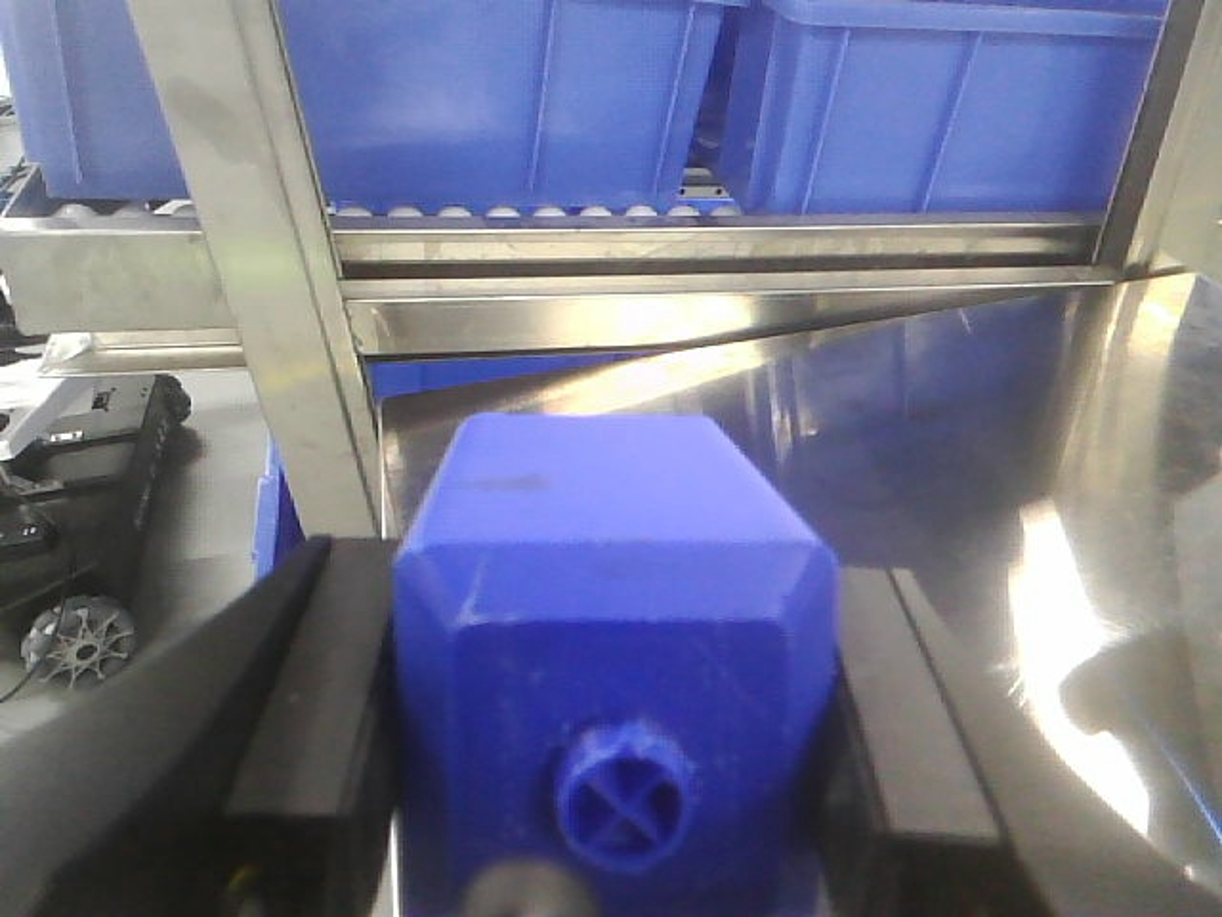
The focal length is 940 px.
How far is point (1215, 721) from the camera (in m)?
0.40
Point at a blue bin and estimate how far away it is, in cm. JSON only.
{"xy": [871, 106], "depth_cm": 65.7}
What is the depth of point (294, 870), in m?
0.07
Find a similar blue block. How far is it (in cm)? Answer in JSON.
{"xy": [617, 600], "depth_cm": 7.8}
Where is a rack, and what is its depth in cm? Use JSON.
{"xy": [252, 277], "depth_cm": 52.9}
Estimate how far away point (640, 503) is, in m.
0.10
